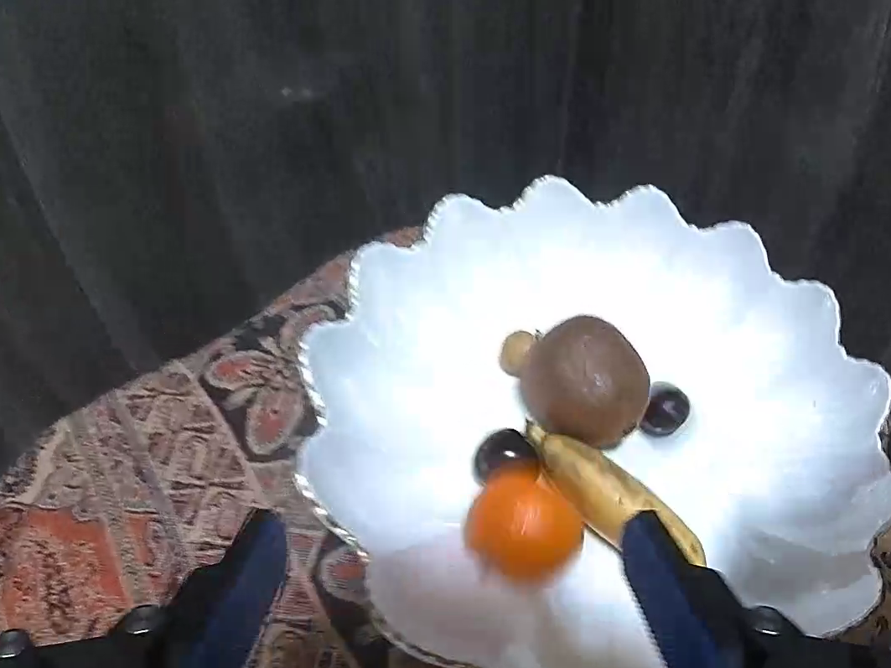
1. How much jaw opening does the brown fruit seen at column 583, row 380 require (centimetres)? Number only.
5.6
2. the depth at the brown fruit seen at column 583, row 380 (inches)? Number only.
8.8
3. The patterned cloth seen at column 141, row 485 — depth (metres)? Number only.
0.241
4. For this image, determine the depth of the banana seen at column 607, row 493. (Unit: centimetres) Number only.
20.3
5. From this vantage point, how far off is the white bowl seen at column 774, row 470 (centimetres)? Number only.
23.0
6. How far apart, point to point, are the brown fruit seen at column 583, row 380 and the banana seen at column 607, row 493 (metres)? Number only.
0.051
